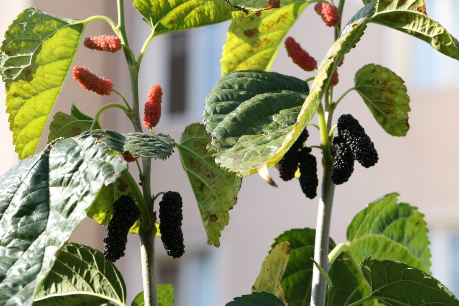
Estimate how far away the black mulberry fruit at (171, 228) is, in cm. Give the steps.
Edge pixels: (170, 190), (173, 258)
Real size ≈ 3.3 cm
Size in the image = √((173 - 170)² + (258 - 190)²) = 68 px
Focal length ≈ 2420 px
Depth = focal length · real size / size in the image = 2420 · 3.3 / 68 = 117.4 cm
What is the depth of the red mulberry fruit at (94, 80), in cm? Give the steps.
Edge pixels: (72, 70), (112, 91)
Real size ≈ 2.3 cm
Size in the image = √((112 - 72)² + (91 - 70)²) = 45 px
Depth = focal length · real size / size in the image = 2420 · 2.3 / 45 = 123.7 cm
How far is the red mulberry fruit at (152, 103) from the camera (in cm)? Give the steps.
Edge pixels: (155, 83), (150, 129)
Real size ≈ 2.3 cm
Size in the image = √((155 - 150)² + (129 - 83)²) = 46 px
Depth = focal length · real size / size in the image = 2420 · 2.3 / 46 = 121.0 cm
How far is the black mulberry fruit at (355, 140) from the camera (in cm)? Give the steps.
Edge pixels: (340, 116), (374, 165)
Real size ≈ 3.0 cm
Size in the image = √((374 - 340)² + (165 - 116)²) = 60 px
Depth = focal length · real size / size in the image = 2420 · 3.0 / 60 = 121.0 cm
